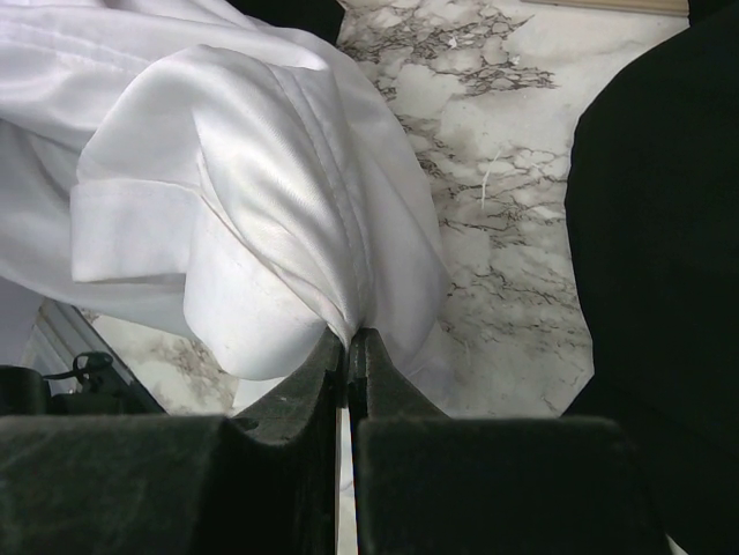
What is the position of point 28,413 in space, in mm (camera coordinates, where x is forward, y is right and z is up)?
(394, -301, -117)

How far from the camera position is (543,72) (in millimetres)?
292

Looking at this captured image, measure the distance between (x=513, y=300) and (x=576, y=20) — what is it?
0.598ft

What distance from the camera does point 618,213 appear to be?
222 mm

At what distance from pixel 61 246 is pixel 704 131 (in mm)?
334

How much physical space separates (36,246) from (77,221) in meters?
0.092

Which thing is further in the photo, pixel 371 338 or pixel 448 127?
pixel 448 127

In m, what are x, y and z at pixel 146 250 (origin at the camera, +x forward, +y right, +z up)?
(0.195, -0.097, 0.013)

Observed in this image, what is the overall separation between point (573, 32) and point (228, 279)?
271 mm

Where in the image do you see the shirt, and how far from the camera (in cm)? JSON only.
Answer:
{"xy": [254, 220], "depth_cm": 13.9}

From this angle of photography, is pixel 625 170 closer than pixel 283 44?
No

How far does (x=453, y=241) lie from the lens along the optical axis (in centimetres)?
30.7

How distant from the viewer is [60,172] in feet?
0.835

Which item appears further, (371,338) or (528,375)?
(528,375)

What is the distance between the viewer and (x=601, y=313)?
0.218 meters

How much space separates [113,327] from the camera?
539mm

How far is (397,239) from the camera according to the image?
0.156 meters

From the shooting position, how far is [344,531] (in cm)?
10.7
